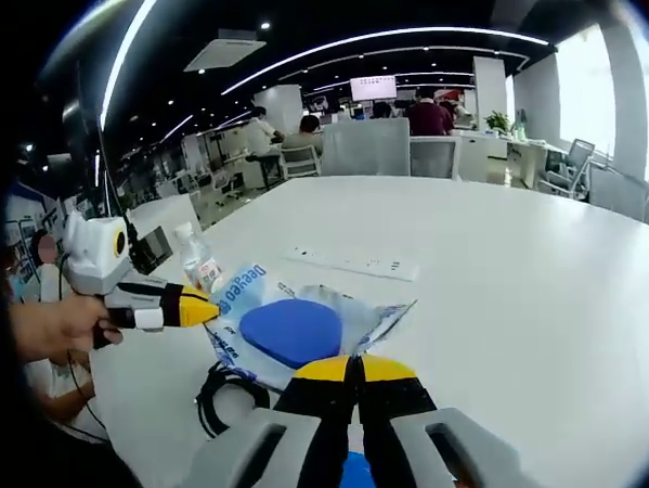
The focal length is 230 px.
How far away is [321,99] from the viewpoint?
10.782 ft

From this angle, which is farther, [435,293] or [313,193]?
[313,193]

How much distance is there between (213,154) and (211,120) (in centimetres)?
115.7

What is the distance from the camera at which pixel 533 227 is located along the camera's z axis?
16.44 inches

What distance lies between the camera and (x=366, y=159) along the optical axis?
108.3 centimetres

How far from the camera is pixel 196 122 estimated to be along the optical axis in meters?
4.718

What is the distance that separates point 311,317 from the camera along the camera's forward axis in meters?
0.209

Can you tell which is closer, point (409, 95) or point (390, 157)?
point (390, 157)

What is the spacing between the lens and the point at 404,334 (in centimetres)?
28.2

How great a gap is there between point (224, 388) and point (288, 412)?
0.886 feet

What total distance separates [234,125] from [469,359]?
244.84 inches

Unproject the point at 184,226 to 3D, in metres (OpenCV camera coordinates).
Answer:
(-0.222, -0.030, 0.312)

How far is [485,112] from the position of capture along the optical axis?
129.29 inches

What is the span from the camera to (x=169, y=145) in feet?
14.747

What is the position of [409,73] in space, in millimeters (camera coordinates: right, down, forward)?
(1937, -4287, 4217)

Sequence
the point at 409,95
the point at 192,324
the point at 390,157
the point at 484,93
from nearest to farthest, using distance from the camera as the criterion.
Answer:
1. the point at 192,324
2. the point at 390,157
3. the point at 484,93
4. the point at 409,95

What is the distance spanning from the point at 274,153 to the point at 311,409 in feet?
12.128

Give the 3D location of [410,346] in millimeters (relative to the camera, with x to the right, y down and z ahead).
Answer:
(110, 135, 264)

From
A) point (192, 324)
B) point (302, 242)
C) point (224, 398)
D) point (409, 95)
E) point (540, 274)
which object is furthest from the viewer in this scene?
point (409, 95)

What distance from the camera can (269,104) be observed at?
451.0 centimetres

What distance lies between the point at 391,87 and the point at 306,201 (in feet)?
9.208

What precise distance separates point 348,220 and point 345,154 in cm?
65.9

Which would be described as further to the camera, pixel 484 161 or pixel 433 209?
pixel 484 161
